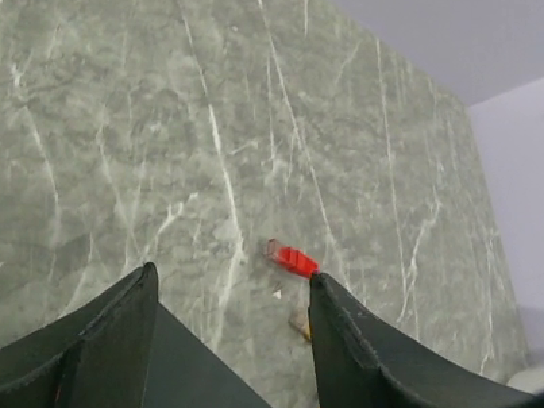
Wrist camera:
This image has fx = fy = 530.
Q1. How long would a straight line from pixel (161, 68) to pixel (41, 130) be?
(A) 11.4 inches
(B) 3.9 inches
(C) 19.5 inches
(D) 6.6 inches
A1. B

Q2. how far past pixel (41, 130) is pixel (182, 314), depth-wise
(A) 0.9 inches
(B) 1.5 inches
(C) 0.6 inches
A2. B

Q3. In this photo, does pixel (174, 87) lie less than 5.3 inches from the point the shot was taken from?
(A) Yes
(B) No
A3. B

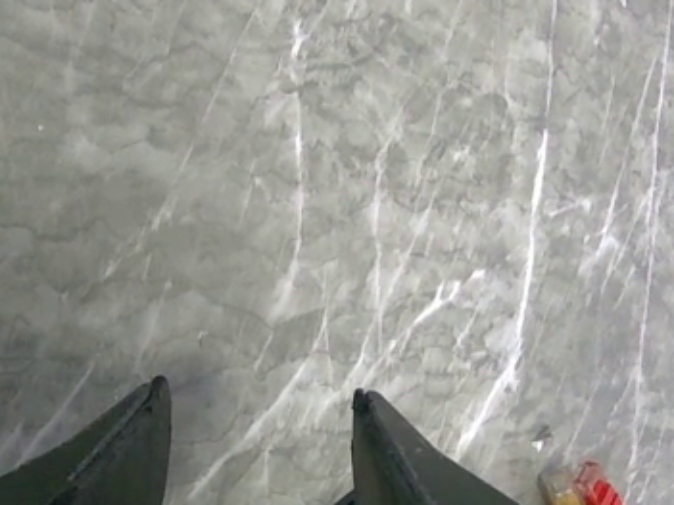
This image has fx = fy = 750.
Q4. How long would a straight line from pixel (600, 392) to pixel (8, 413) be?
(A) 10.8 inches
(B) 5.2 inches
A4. A

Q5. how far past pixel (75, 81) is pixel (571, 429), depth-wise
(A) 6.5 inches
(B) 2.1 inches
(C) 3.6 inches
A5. A

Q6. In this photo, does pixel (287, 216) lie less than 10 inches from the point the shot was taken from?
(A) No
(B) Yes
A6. B

